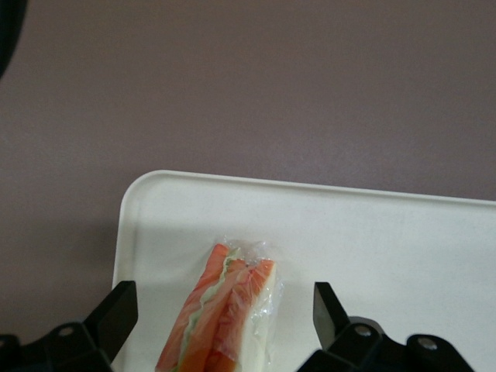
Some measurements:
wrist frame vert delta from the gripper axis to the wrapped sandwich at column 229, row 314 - 24 mm down
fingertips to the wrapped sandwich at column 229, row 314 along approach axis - 12 mm
